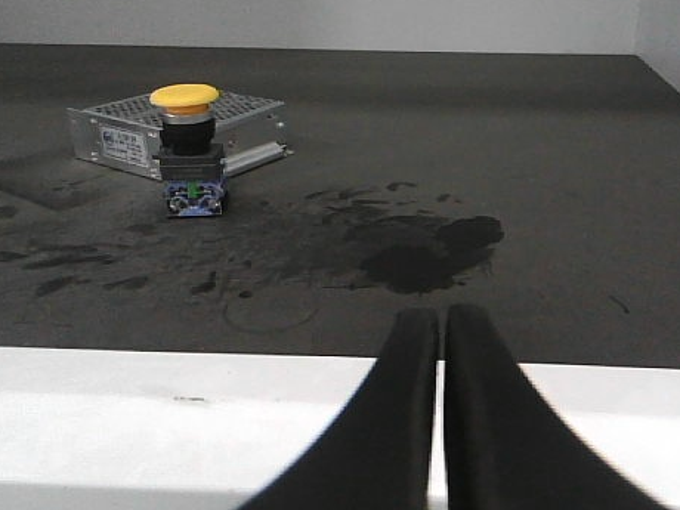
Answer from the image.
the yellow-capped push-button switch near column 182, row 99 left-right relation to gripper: left
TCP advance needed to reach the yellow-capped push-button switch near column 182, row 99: 12.1 inches
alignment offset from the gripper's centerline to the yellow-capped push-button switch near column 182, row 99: left: 5.6 inches, down: 1.5 inches
